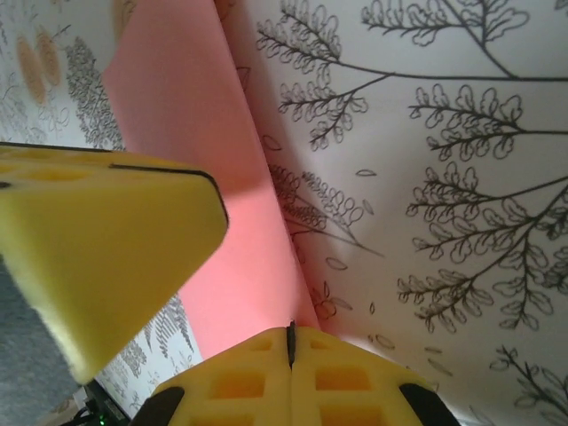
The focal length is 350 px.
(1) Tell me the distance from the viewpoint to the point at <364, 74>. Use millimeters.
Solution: about 71 mm
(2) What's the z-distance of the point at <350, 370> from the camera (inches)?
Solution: about 2.8 in
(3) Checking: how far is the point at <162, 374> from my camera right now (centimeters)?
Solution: about 23.0 cm
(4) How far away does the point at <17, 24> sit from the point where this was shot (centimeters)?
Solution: about 20.3 cm
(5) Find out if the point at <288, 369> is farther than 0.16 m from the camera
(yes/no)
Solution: no
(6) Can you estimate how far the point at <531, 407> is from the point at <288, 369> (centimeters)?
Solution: about 5.0 cm
